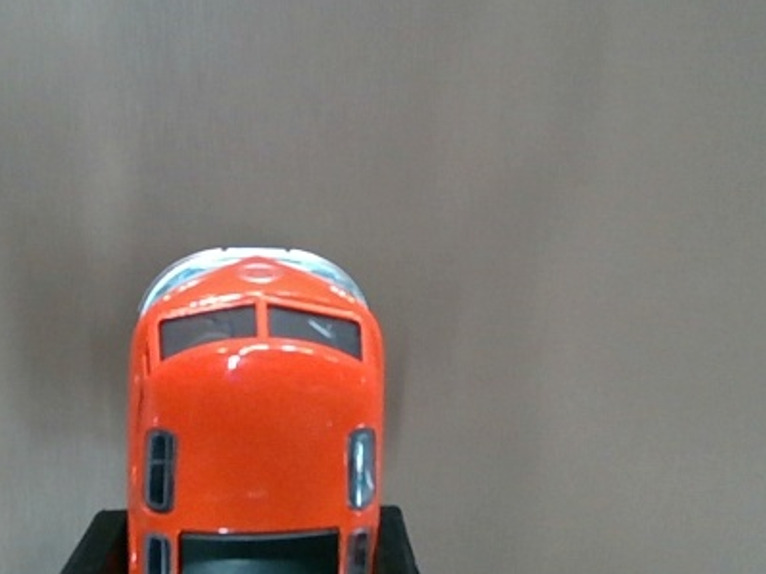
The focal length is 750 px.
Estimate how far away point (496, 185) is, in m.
0.18
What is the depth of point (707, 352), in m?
0.19
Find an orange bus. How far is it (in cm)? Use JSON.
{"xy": [258, 348], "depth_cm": 12.0}
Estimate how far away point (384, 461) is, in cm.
18.3
